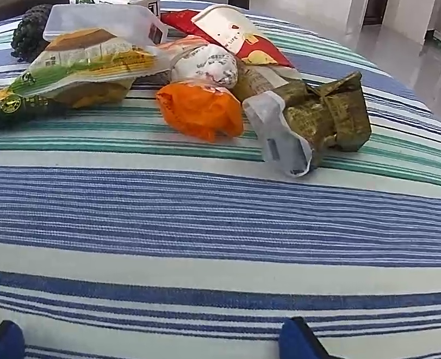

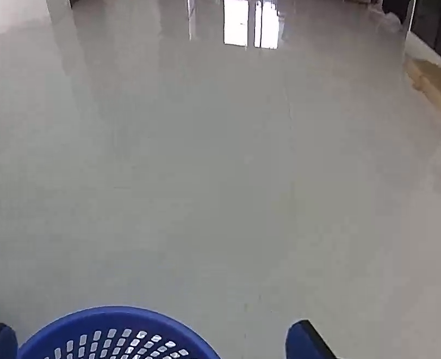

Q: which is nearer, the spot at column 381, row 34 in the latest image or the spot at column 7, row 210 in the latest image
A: spot at column 7, row 210 in the latest image
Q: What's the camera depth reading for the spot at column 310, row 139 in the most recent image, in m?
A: 1.028
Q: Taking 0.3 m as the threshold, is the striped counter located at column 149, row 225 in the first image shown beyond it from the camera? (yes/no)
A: No
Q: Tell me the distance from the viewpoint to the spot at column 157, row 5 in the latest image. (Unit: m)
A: 2.265
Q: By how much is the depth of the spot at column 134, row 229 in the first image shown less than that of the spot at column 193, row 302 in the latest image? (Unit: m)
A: 0.458
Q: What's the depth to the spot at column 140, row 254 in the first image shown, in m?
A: 0.133
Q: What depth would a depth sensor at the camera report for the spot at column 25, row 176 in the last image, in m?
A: 0.842
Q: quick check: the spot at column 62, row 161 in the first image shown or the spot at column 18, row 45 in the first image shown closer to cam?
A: spot at column 62, row 161 in the first image shown
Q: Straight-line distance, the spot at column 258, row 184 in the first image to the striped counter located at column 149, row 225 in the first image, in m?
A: 0.063
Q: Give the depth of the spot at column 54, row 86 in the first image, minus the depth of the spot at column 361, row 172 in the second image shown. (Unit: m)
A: -0.759
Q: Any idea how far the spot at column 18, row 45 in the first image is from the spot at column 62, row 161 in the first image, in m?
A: 0.164
